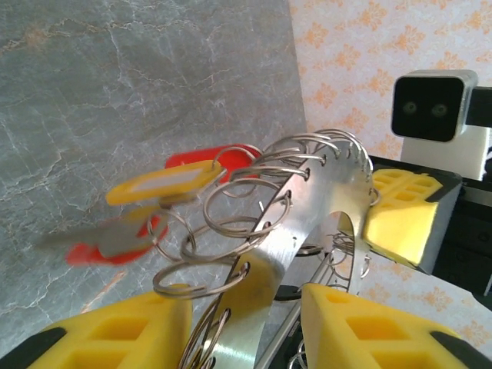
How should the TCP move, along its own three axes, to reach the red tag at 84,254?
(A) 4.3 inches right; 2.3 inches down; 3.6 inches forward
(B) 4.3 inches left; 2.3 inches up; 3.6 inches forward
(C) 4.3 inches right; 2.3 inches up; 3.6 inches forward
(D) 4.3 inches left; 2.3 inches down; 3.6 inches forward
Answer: D
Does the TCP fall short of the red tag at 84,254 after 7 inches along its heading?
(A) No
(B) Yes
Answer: A
